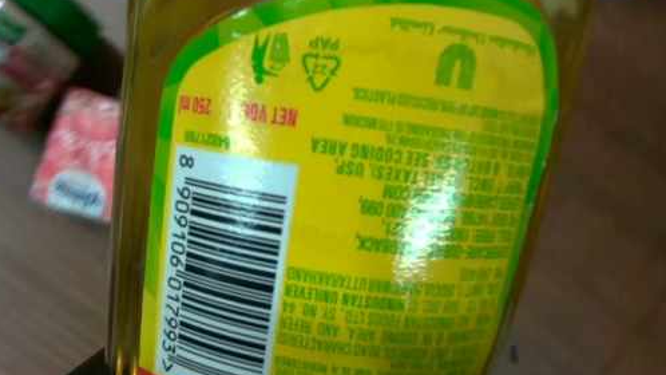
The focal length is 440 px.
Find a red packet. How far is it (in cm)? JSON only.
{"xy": [74, 178], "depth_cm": 26.2}
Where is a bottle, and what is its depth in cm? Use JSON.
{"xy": [351, 87], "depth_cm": 5.2}
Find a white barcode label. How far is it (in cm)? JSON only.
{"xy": [234, 189], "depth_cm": 5.4}
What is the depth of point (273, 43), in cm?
5.2
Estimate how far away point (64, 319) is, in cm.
28.6
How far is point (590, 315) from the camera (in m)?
0.301
